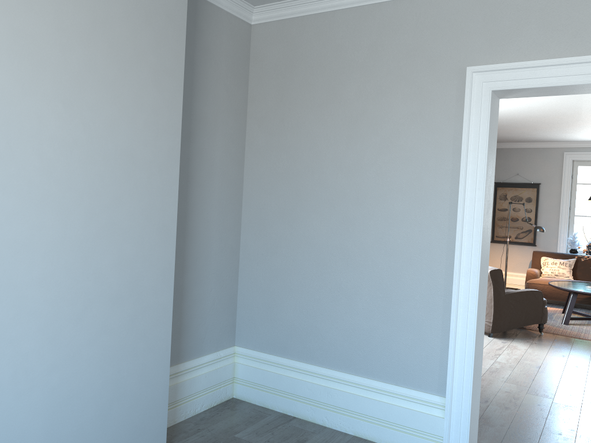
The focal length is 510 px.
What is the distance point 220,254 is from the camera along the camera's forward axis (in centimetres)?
349

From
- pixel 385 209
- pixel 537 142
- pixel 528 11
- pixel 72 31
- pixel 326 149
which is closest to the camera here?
pixel 72 31

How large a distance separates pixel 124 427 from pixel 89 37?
6.07ft

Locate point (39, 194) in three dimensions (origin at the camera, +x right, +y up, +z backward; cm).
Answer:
(-104, 10, -208)

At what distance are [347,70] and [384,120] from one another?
0.42m

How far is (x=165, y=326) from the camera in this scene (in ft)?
8.93

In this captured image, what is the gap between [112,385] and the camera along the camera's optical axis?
8.04ft

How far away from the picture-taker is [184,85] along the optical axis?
3112mm

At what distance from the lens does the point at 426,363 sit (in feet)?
9.67

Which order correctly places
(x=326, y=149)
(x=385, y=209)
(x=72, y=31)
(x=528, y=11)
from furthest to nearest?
1. (x=326, y=149)
2. (x=385, y=209)
3. (x=528, y=11)
4. (x=72, y=31)

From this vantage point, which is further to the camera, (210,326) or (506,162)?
(506,162)

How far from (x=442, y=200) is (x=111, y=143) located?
70.4 inches

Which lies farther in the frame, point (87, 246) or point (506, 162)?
point (506, 162)

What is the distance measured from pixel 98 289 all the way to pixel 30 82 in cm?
93

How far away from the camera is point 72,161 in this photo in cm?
220

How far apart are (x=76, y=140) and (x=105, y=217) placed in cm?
37

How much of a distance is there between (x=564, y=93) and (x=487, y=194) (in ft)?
2.17

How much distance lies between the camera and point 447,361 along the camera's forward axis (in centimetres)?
289

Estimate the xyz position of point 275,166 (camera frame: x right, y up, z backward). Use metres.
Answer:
(-0.14, 0.35, -3.52)

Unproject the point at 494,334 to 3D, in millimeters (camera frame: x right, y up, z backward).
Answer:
(2332, -1362, -6002)

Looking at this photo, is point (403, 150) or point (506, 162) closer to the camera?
point (403, 150)

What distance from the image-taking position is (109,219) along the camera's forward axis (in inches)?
93.6

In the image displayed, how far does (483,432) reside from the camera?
329cm
